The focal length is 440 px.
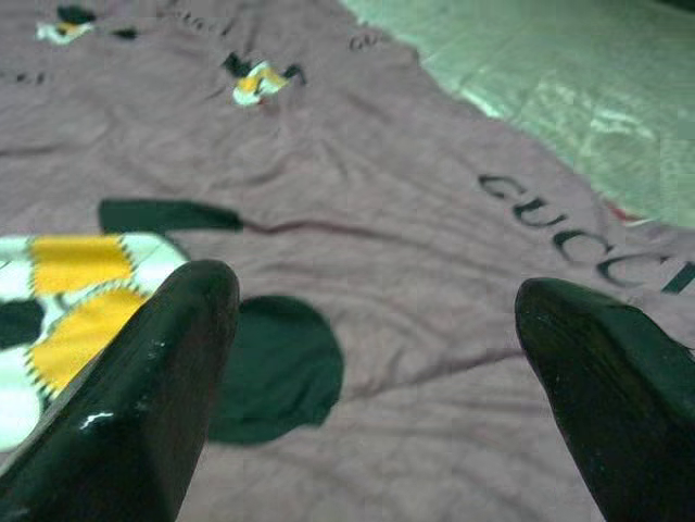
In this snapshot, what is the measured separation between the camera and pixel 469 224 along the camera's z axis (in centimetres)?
37.6

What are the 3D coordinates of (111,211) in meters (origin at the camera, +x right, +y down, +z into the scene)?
(-0.185, -0.037, 0.340)

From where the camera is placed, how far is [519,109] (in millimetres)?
648

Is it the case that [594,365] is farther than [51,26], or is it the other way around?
[51,26]

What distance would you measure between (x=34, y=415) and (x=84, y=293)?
0.081 m

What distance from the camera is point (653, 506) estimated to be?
6.1 cm

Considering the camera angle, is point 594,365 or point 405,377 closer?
point 594,365

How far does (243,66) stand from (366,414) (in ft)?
1.766

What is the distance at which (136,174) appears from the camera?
400 mm

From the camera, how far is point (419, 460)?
193mm

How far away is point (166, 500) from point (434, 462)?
0.148 meters

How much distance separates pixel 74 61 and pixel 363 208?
476mm

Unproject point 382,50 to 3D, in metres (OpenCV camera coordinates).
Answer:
(0.049, -0.321, 0.675)

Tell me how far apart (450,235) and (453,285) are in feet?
0.202

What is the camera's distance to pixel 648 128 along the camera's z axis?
640 millimetres

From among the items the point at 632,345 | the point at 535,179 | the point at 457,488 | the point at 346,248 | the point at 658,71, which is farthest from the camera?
the point at 658,71

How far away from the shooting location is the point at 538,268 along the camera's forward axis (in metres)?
0.336

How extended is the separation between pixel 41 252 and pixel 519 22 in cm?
112.6

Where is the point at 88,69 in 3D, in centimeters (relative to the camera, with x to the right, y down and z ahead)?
(-33.7, -24.5, 56.6)

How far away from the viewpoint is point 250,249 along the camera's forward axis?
31.7cm

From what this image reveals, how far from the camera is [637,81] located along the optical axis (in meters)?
0.801

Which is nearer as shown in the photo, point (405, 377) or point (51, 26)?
point (405, 377)

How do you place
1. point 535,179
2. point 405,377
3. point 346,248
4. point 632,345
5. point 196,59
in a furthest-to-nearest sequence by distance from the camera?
point 196,59, point 535,179, point 346,248, point 405,377, point 632,345
